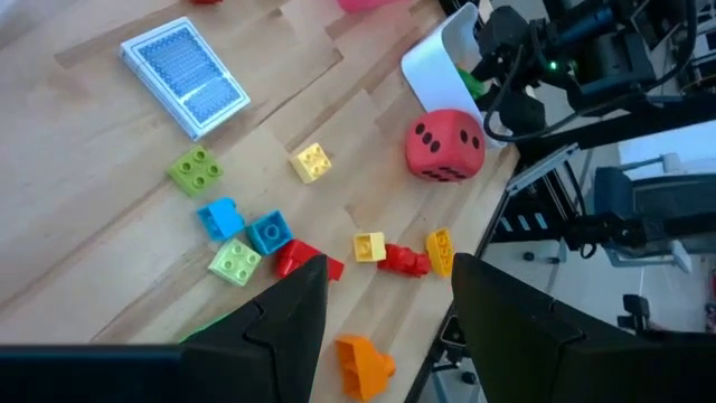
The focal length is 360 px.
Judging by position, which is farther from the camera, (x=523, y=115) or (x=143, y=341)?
(x=523, y=115)

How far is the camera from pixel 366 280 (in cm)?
43.7

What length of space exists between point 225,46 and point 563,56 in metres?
0.374

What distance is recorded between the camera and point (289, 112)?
399 mm

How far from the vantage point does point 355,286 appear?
0.425m

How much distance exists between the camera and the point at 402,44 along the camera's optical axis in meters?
0.542

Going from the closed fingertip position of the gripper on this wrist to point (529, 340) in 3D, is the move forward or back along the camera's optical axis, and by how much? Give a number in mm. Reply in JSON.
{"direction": "back", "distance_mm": 42}

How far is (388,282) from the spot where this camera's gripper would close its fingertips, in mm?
360

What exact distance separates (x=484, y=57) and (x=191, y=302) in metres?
0.427

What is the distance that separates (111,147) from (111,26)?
0.340 ft

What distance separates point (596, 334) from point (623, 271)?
14.178ft

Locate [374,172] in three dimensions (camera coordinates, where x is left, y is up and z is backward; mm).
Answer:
(-17, 41, -470)

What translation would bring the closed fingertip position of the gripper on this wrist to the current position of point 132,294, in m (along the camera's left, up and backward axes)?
(0.190, -0.052, -0.174)

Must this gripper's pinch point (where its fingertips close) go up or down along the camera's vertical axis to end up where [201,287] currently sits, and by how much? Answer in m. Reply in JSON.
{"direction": "down", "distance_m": 0.053}

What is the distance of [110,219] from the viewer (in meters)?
0.281

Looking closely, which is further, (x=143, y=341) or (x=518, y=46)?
(x=518, y=46)

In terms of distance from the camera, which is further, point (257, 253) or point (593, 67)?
point (593, 67)

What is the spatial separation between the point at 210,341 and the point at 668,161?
8.705 ft

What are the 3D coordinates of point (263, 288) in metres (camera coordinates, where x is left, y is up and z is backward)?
(0.095, -0.081, -0.352)

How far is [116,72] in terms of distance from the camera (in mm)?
298

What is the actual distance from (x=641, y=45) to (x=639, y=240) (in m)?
0.494

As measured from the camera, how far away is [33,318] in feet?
0.804

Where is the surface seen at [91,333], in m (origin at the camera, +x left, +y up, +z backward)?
(0.199, -0.094, -0.264)

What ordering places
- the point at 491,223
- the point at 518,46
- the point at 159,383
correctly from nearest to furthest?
the point at 159,383 < the point at 518,46 < the point at 491,223

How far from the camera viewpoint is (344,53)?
46.3 cm

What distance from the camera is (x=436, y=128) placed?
476 millimetres

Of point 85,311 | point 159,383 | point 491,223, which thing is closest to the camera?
point 159,383
